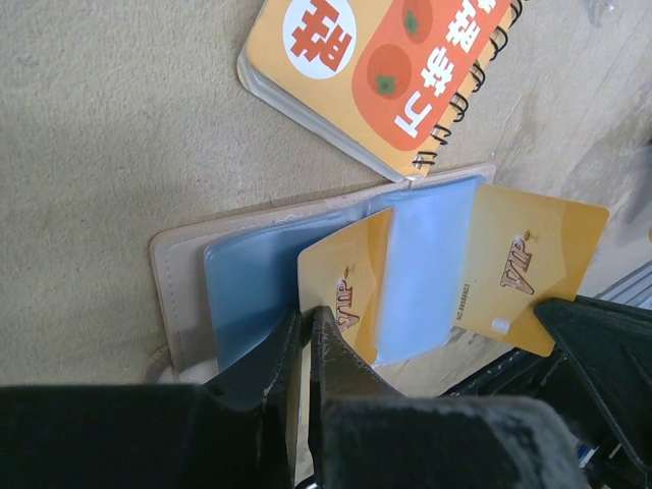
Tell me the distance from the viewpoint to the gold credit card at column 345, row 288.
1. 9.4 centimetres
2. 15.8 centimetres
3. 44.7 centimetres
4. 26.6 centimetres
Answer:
2
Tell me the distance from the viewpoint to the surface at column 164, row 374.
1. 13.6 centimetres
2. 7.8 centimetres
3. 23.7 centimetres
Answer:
1
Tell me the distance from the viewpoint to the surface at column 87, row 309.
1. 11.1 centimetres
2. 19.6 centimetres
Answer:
1
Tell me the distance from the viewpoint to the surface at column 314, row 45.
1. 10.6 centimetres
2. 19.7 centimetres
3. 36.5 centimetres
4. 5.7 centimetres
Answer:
1
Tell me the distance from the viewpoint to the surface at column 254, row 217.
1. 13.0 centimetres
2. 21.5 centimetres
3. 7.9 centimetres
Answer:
1
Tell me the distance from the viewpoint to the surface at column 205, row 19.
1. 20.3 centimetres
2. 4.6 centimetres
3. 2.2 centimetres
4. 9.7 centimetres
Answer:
4
